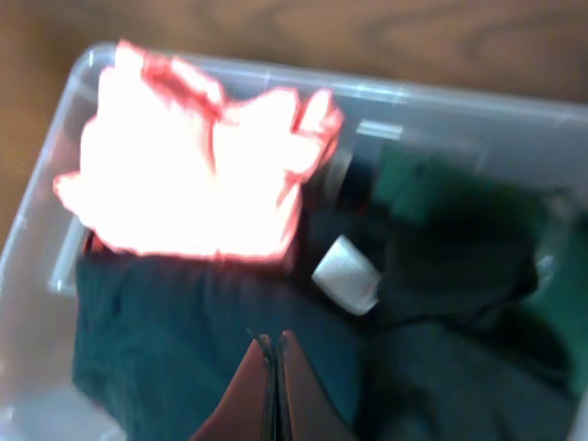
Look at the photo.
Edge to edge, the small white tag spans three centimetres.
The z-distance from the camera to the pink garment is twenty-three centimetres.
The camera sees the small white tag at a depth of twenty centimetres.
